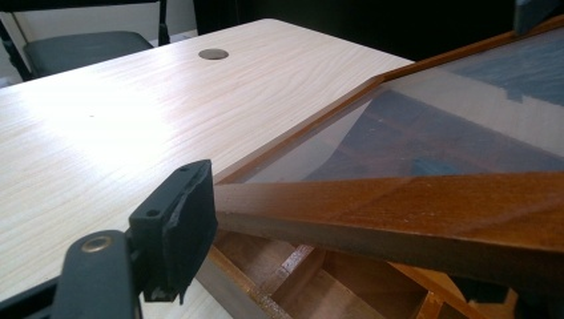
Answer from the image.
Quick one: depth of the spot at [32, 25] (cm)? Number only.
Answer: 131.1
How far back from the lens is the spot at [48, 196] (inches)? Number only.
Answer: 9.3
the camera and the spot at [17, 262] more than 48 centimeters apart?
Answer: no
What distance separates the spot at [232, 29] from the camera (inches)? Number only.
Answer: 23.0
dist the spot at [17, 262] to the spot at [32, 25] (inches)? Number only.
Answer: 63.9
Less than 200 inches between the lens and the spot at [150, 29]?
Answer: yes
